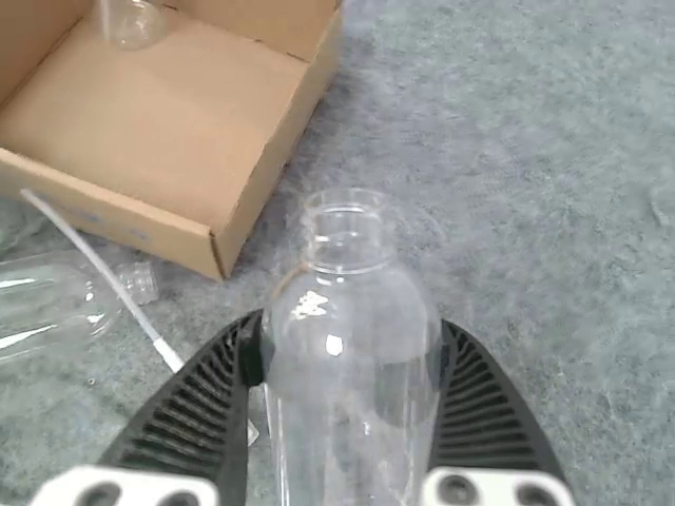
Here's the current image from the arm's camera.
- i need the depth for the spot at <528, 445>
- 3.4 inches.
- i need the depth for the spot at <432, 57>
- 12.5 inches.
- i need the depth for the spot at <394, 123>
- 11.4 inches.
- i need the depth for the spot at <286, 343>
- 4.7 inches.
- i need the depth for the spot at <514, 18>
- 13.6 inches.
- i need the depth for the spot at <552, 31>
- 13.5 inches.
